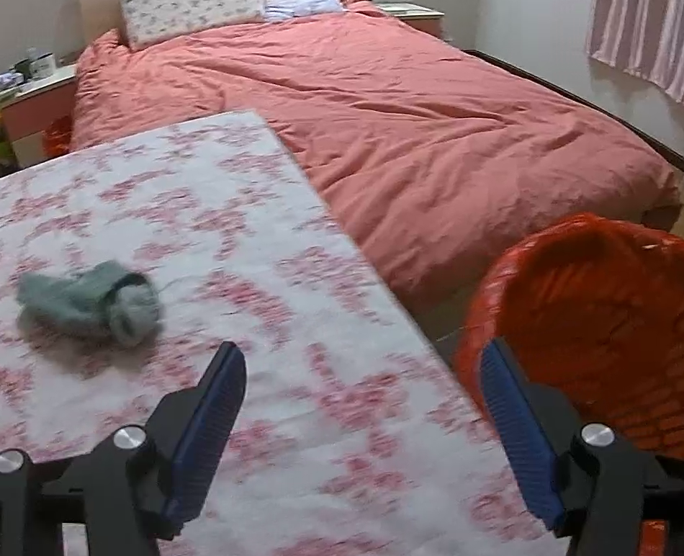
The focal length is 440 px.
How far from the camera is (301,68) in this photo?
132.2 cm

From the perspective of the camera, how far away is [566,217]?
76.8 centimetres

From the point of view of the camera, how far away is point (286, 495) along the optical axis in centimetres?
16.8

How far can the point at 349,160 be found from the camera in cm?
85.7

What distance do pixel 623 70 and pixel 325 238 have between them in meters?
2.468

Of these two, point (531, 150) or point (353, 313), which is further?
point (531, 150)

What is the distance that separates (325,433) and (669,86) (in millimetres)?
2430

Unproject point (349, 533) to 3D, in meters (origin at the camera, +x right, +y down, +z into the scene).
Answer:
(0.002, 0.102, 0.156)

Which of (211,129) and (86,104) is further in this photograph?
(86,104)

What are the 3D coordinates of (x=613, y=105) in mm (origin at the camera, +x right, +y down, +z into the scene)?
(1565, -975, 2072)

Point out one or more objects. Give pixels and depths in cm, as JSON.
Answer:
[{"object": "blue-grey cloth wad", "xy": [91, 302], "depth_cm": 21.2}]

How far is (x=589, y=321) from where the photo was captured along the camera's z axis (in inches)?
13.90

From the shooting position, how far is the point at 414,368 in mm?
214

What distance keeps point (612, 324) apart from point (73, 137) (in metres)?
1.394

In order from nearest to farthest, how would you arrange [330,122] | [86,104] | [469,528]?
[469,528], [330,122], [86,104]

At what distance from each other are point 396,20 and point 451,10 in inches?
41.01

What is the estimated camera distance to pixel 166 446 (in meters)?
0.076

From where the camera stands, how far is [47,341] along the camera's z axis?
0.220m
